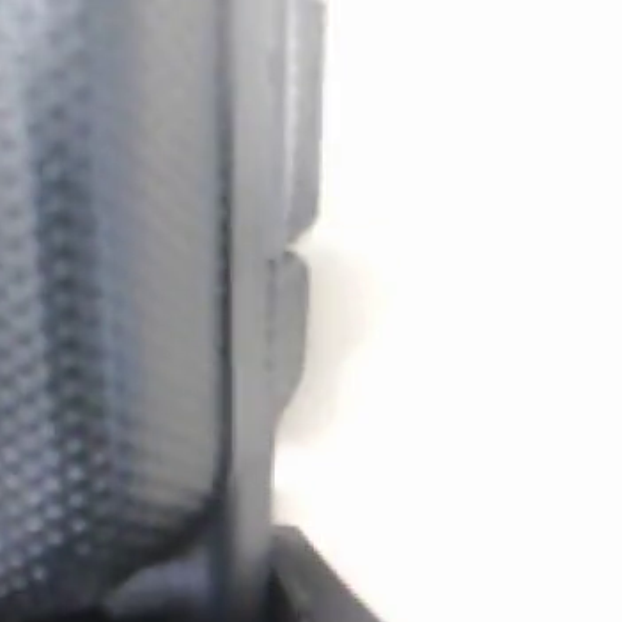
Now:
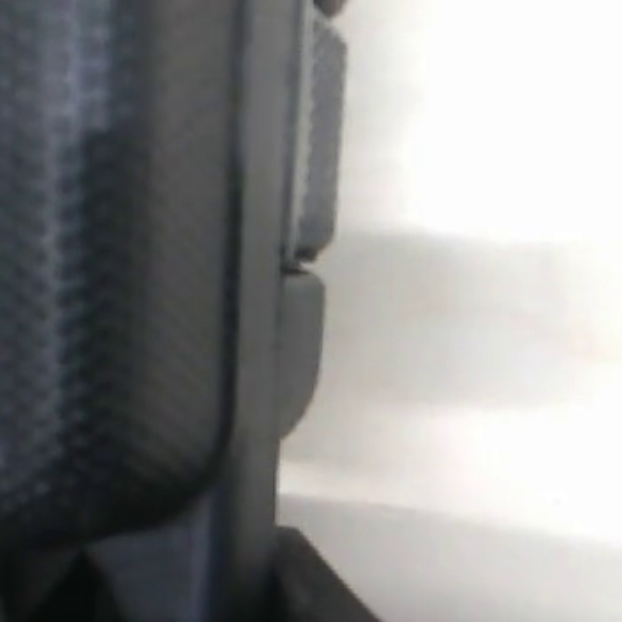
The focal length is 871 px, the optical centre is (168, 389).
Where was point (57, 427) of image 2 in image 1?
moved
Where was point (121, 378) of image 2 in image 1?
moved
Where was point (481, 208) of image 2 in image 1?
out of view
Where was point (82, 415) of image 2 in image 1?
moved
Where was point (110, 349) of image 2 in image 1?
moved
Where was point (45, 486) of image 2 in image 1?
moved
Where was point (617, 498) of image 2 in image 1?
out of view
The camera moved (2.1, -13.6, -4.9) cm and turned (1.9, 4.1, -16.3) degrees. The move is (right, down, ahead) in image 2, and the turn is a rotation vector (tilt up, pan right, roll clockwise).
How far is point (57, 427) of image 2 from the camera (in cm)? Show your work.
Match in image 1: it moved, so can't triangulate
Depth ≈ 7.4 cm
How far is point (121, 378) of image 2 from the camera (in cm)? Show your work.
Match in image 1: it moved, so can't triangulate
Depth ≈ 7.4 cm
